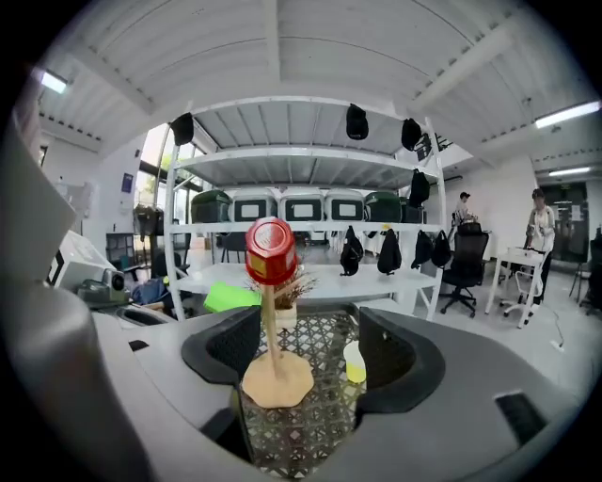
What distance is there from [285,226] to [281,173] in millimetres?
1083

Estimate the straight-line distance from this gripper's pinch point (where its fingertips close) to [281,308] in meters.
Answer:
0.368

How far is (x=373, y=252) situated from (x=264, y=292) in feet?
12.334

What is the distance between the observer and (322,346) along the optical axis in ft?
1.192

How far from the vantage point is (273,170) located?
1.018 metres

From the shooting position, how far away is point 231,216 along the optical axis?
0.881 meters

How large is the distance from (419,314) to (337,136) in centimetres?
207.4

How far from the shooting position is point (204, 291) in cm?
73.2

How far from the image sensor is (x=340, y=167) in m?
0.934

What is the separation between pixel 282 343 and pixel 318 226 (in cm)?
55.7

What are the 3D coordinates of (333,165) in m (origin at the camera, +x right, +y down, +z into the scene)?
(0.169, -0.504, 0.896)

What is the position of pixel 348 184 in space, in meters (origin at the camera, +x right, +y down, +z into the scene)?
(0.386, -0.535, 1.299)

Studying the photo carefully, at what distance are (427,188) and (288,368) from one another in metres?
1.093

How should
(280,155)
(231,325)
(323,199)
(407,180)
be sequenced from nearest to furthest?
1. (231,325)
2. (280,155)
3. (323,199)
4. (407,180)

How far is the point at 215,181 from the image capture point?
3.593 ft

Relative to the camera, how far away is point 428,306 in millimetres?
916

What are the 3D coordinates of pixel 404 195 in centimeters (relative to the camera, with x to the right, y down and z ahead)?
(98.3, -45.0, 126.0)

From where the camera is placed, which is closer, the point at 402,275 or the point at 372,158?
the point at 372,158

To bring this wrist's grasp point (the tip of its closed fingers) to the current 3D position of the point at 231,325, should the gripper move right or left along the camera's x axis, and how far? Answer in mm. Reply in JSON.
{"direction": "left", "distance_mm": 31}

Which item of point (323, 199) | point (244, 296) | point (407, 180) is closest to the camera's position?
point (244, 296)

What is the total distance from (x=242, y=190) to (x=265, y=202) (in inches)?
7.70

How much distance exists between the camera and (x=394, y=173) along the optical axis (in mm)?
928

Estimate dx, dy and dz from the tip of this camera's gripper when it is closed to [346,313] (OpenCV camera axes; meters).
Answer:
(0.162, 0.251, 0.426)

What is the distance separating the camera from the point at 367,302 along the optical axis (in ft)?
4.569

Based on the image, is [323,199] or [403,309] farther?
[403,309]

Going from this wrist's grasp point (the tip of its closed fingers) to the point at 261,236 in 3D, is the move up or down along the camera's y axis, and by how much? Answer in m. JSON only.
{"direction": "up", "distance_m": 0.056}

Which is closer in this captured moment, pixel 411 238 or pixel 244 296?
pixel 244 296
